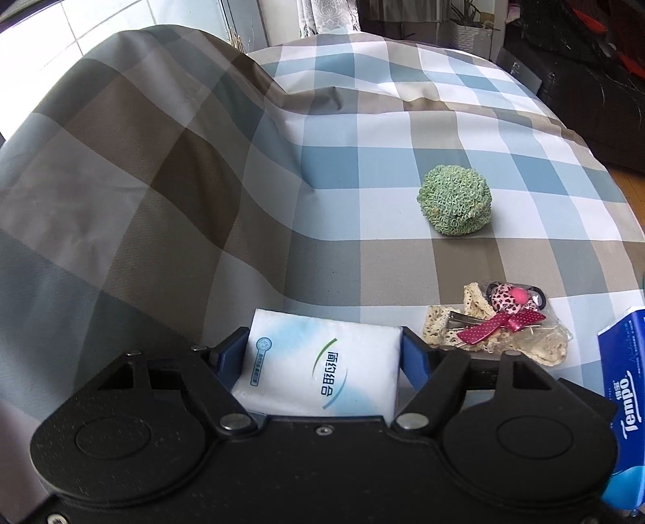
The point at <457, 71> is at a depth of 0.427 meters.
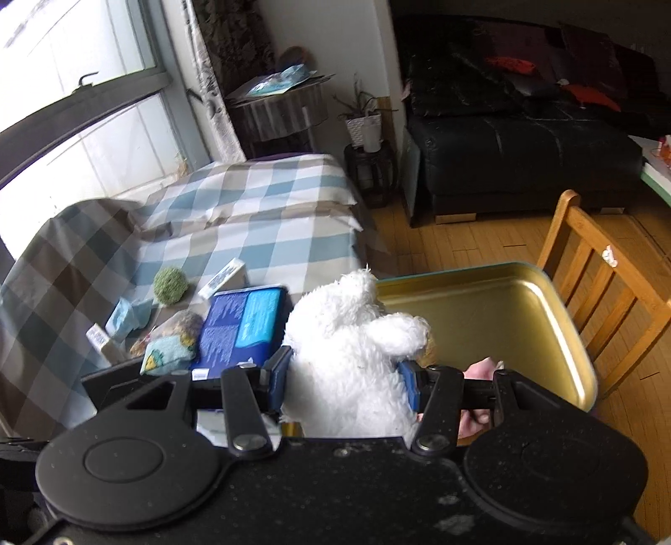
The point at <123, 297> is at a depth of 0.490 meters.
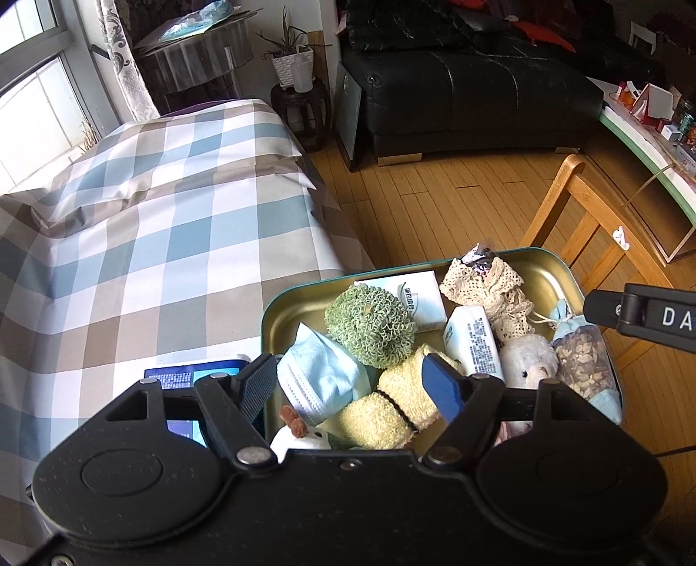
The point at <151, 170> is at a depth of 0.478 meters.
